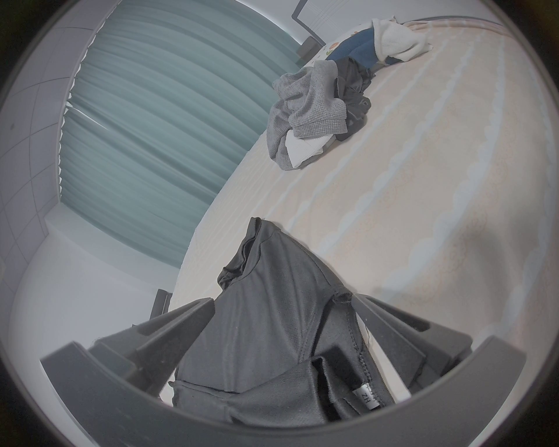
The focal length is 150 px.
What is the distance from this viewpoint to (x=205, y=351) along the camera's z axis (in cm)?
22.9

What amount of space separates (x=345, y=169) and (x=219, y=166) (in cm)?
145.7

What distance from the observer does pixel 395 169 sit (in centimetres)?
12.9

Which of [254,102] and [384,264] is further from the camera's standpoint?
[254,102]

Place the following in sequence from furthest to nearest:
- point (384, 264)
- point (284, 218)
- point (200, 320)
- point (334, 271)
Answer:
point (284, 218)
point (334, 271)
point (384, 264)
point (200, 320)

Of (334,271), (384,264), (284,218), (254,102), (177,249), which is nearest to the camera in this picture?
(384,264)

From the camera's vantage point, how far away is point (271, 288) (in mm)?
180

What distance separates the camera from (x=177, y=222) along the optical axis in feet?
5.52

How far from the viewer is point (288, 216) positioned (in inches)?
9.56

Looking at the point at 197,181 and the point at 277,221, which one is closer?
the point at 277,221

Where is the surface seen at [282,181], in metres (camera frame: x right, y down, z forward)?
(0.008, -0.092, 0.324)

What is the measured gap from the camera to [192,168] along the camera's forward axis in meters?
1.34

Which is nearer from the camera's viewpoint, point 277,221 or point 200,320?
point 200,320

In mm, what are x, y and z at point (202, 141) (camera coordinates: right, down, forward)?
(-713, -760, 1200)

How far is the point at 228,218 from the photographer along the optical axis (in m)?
0.53

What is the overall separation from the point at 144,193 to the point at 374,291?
2.10 metres

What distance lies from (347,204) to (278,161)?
22.5 centimetres

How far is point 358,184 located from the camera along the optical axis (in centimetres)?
16.2

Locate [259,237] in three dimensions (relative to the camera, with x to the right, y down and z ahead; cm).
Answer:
(-3.4, 2.3, 26.1)

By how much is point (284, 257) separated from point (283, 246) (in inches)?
0.68

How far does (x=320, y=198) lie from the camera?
20.3 centimetres

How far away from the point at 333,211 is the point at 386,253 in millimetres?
81

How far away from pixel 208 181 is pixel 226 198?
2.763ft
